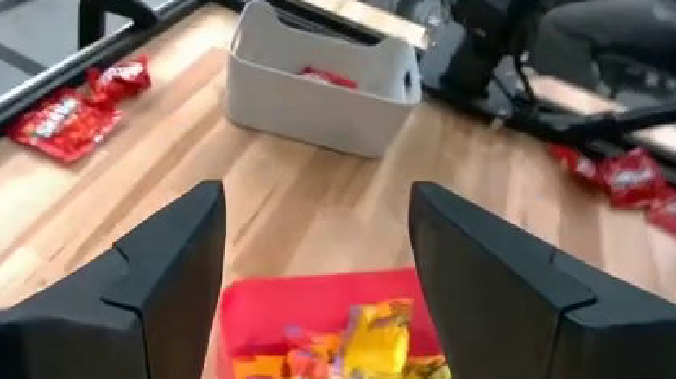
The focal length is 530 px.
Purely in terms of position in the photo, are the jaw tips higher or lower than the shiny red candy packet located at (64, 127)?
The jaw tips are lower in the photo.
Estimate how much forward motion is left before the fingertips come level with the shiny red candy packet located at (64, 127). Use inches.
The shiny red candy packet located at (64, 127): 13.9 inches.
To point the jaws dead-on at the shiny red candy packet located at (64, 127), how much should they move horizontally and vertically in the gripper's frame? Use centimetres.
In the gripper's own frame, pointing the fingers straight at the shiny red candy packet located at (64, 127) calls for a shift of 20.5 centimetres to the left and 11.9 centimetres down.
